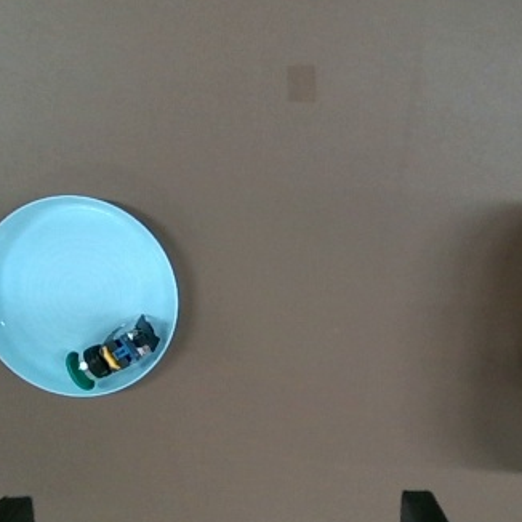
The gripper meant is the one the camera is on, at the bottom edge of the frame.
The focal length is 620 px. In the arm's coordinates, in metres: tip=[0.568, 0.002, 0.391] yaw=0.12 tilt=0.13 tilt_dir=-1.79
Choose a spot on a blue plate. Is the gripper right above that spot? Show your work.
Blue plate: pixel (69, 268)
Where the gripper would land: (268, 247)
Offset right in the image ≈ -0.181 m
Offset up in the image ≈ -0.016 m
Image right, in the arm's axes = (cos(yaw), sin(yaw)) = (cos(0.12), sin(0.12)) = (0.993, 0.120)
Image up, in the arm's axes = (-sin(yaw), cos(yaw)) = (-0.120, 0.993)
Move = offset right * image right + offset up * image up = -0.181 * (0.993, 0.120) + (-0.016) * (-0.120, 0.993) = (-0.178, -0.038) m
New position = tip + move = (0.568, 0.002) + (-0.178, -0.038) = (0.390, -0.036) m
Distance to move = sqrt((-0.178)^2 + (-0.038)^2) = 0.182 m
Lined up (within 0.02 m)? 0.182 >= 0.02, so no
